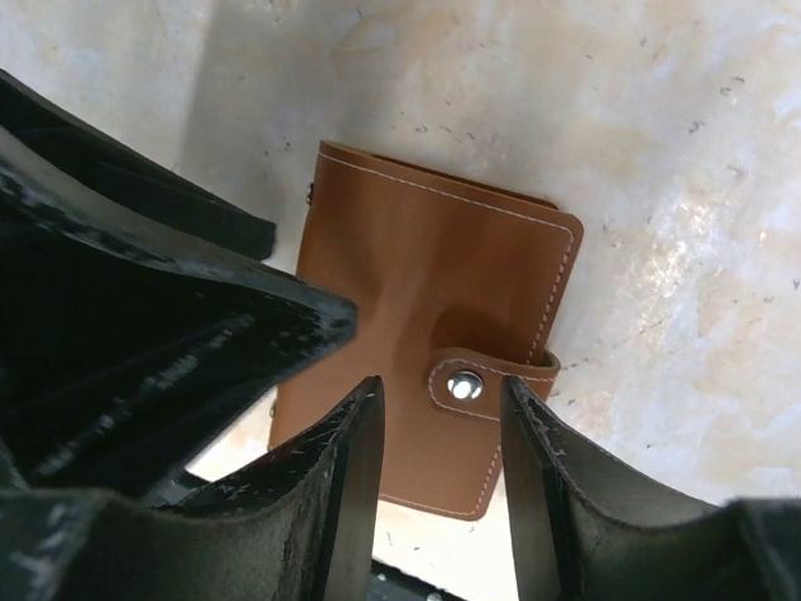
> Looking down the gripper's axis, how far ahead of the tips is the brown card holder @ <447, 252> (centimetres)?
around 3.1 cm
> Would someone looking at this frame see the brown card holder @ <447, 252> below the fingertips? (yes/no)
no
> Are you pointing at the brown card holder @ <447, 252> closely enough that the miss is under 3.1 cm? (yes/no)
yes
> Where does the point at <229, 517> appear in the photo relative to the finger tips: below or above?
below
